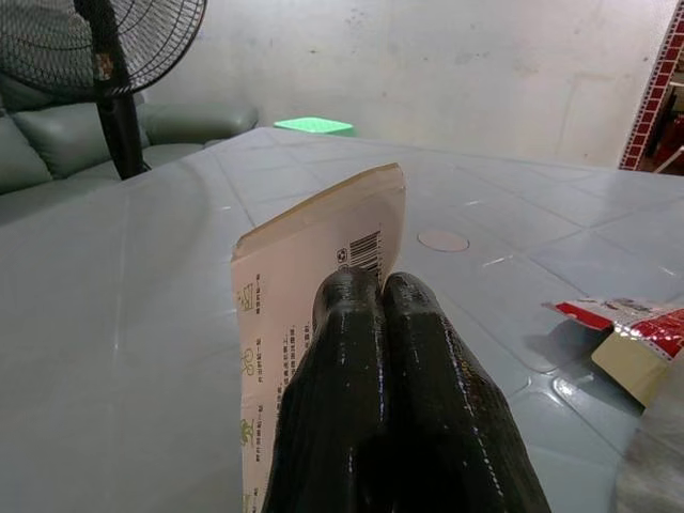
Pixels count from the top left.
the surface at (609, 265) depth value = 38.8 centimetres.
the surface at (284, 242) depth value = 14.8 centimetres.
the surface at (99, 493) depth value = 17.5 centimetres.
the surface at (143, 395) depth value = 22.2 centimetres.
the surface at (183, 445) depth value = 19.7 centimetres.
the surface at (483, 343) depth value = 27.6 centimetres.
